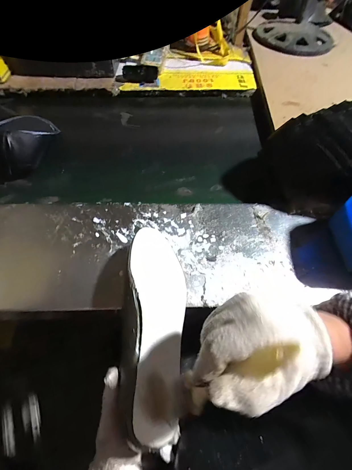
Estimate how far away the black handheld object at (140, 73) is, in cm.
72.8
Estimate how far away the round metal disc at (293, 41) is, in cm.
87.9
